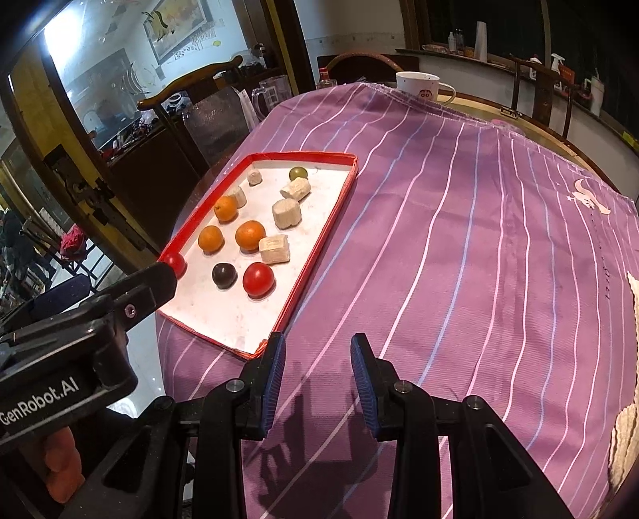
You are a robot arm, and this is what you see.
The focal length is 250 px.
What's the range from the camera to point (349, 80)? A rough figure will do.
Roughly 140 centimeters
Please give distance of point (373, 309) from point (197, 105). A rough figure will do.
Roughly 78 centimeters
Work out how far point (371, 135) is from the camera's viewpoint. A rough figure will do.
Roughly 37 centimeters
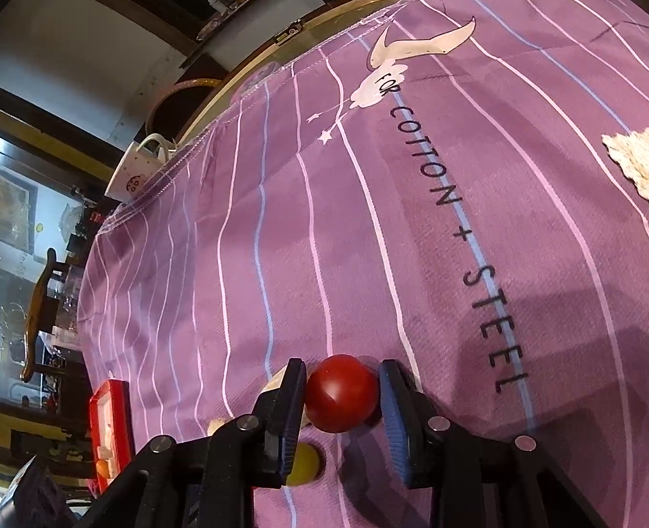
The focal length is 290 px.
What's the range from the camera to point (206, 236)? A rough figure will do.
Roughly 25 centimeters
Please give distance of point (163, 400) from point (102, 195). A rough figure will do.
Roughly 158 centimeters
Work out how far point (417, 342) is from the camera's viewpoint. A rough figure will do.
Roughly 11 centimeters
